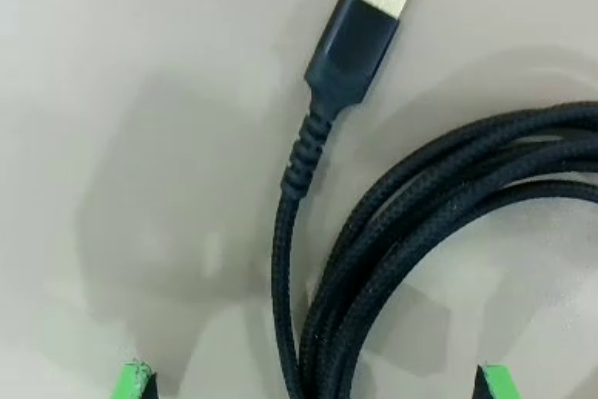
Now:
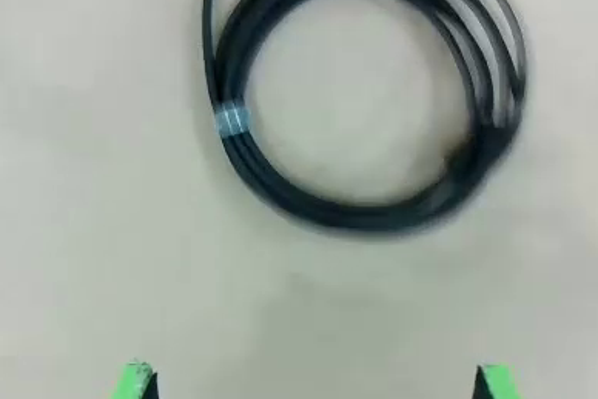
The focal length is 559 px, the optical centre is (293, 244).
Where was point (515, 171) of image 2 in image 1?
out of view
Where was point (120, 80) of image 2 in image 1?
out of view
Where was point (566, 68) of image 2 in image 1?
out of view
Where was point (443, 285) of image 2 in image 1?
out of view
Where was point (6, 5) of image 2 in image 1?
out of view
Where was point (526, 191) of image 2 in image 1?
out of view
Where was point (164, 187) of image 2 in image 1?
out of view
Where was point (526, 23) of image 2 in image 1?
out of view
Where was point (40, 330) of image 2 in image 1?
out of view
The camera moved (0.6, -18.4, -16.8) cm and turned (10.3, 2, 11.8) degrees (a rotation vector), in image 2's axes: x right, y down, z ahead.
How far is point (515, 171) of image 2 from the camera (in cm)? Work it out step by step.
Match in image 1: out of view, so can't triangulate
Depth ≈ 27.0 cm
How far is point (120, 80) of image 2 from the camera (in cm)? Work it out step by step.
Match in image 1: out of view, so can't triangulate
Depth ≈ 23.4 cm
